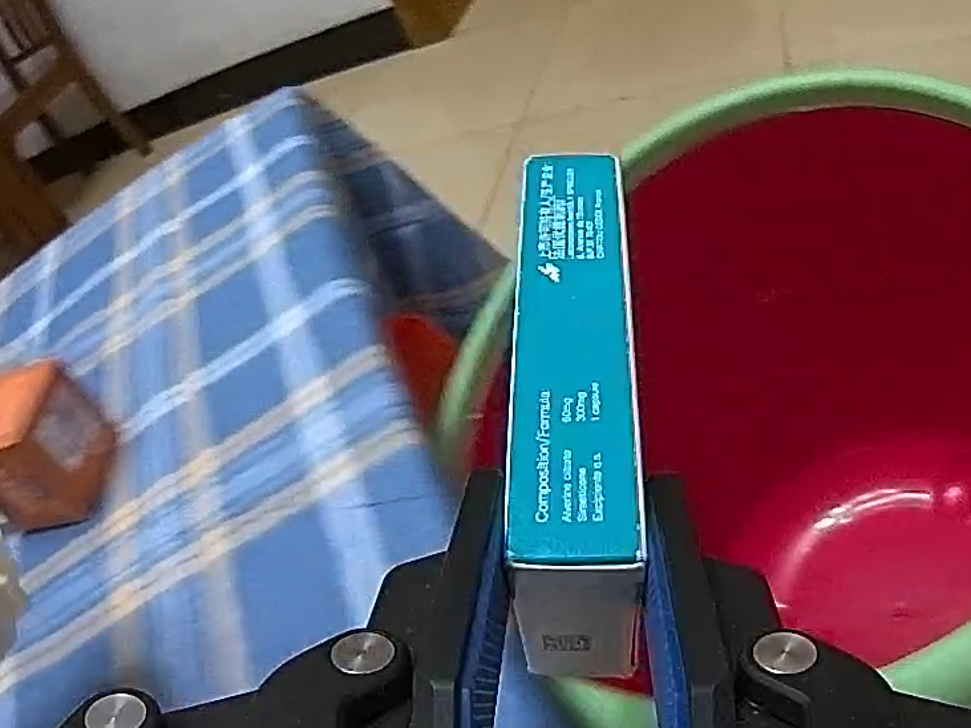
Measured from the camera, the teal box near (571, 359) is 4.9 inches away.
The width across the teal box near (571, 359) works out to 0.7 inches.
